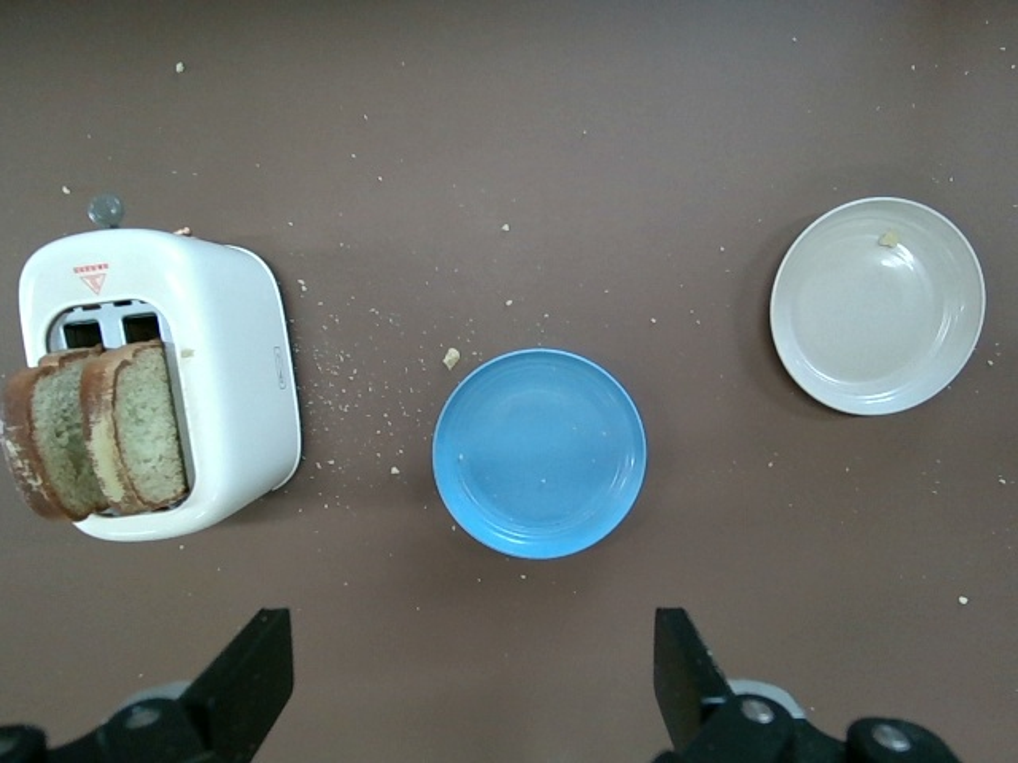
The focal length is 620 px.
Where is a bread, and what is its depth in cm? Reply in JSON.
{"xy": [40, 436], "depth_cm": 36.5}
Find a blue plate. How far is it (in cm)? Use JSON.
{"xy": [538, 457], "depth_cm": 59.0}
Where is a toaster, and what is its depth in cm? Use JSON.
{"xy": [115, 286], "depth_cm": 41.8}
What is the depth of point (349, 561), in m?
0.606
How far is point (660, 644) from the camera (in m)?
0.141
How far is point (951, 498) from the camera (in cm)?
60.1
